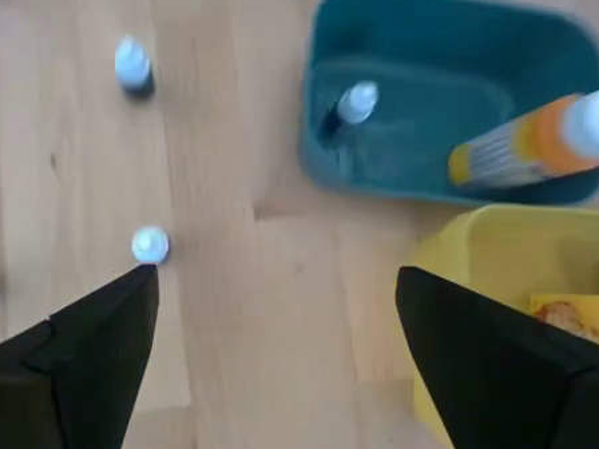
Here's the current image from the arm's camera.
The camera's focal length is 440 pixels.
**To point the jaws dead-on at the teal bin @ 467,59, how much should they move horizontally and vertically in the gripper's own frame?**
0.126 m to the right, 0.051 m up

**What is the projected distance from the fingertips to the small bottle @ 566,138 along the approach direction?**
0.088 m

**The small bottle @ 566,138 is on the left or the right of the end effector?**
Right

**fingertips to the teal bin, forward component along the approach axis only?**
0.184 m

